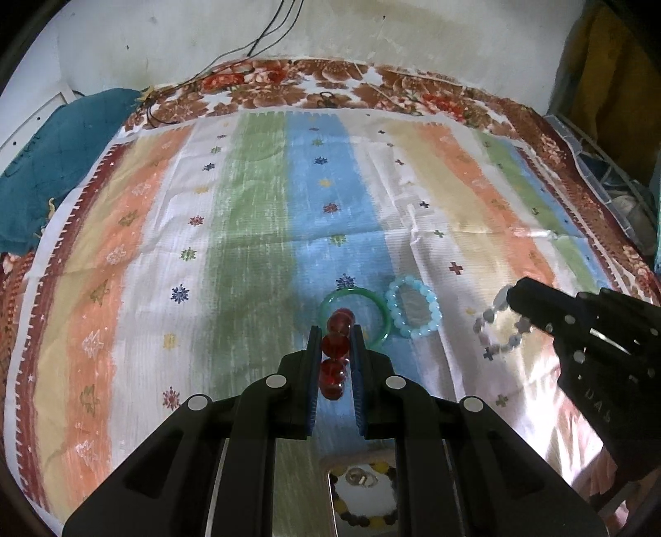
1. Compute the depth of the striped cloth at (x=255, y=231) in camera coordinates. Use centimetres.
30.5 centimetres
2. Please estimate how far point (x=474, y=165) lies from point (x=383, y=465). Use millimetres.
579 millimetres
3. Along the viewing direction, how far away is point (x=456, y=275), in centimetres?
29.1 centimetres
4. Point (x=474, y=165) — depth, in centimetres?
47.5 centimetres
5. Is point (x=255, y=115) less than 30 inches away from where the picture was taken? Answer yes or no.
Yes
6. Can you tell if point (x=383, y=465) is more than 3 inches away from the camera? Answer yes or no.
Yes
